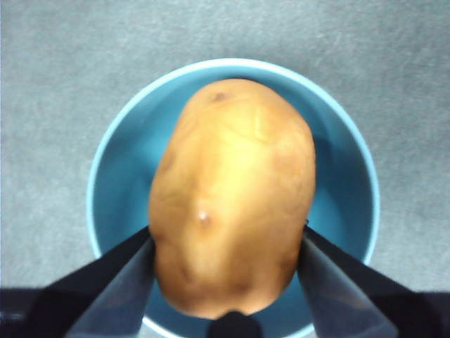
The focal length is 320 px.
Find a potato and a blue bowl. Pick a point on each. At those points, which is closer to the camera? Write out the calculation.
Potato: pixel (232, 197), depth: about 9.1 cm
Blue bowl: pixel (119, 162), depth: about 14.8 cm
Depths: 9.1 < 14.8
Closer: potato
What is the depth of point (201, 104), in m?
0.109
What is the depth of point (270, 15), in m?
0.187
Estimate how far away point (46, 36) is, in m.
0.200
